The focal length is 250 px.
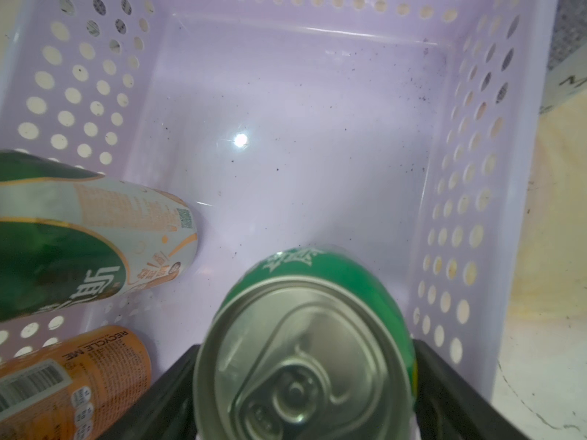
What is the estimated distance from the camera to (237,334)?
0.069 metres

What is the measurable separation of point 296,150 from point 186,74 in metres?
0.116

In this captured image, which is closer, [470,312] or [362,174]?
[470,312]

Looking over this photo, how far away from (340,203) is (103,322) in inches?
8.19

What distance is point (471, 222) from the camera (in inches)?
4.09

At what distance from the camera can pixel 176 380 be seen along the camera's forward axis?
78 millimetres

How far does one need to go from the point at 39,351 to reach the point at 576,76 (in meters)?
0.320

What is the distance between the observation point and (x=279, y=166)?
188 mm

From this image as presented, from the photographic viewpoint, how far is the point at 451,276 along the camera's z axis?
115 mm

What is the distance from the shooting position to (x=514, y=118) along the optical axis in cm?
8.9

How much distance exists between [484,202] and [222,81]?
0.200 meters

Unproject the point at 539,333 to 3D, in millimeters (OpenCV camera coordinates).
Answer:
(154, 66, 148)

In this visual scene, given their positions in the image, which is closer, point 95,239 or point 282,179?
point 95,239

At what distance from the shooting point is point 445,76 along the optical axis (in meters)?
0.171

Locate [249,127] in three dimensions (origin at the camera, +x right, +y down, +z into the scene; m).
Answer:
(-0.034, -0.069, 0.196)

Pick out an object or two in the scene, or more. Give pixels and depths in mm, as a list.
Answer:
- upright green can (307, 342): 65 mm

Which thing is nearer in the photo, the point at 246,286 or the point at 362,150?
the point at 246,286

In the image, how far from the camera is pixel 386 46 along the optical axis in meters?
0.181
